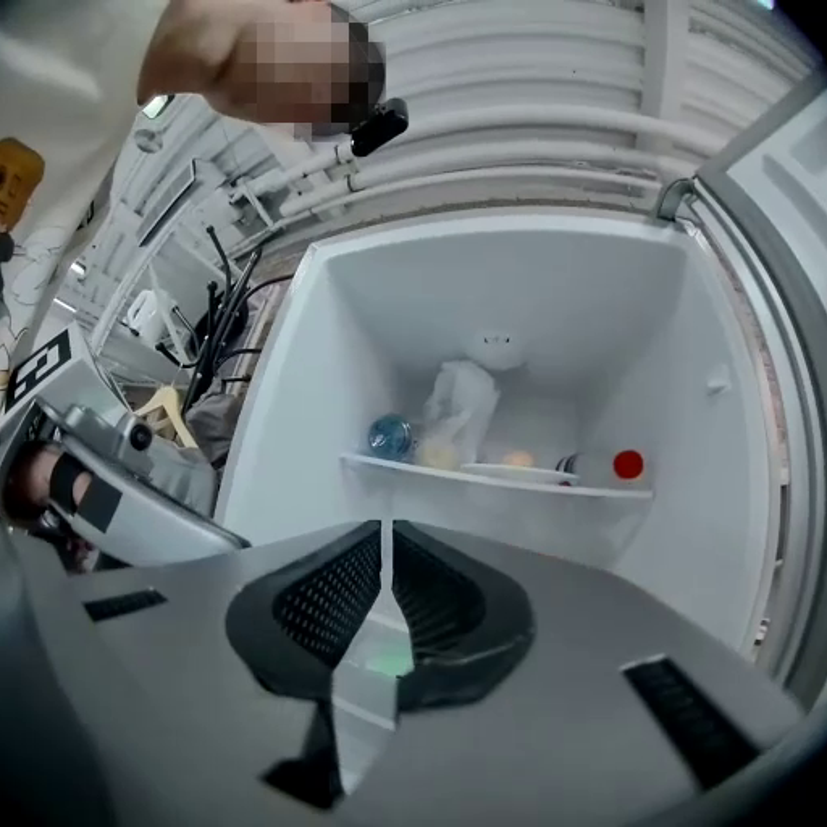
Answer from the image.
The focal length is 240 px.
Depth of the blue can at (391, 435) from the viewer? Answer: Looks like 35.3 cm.
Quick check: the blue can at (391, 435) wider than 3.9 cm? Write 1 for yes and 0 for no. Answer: 1
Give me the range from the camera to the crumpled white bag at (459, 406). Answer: It's 39.4 cm away.
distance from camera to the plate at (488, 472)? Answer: Depth: 27.9 cm.
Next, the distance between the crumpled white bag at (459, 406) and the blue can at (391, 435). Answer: Somewhere around 12.8 cm.
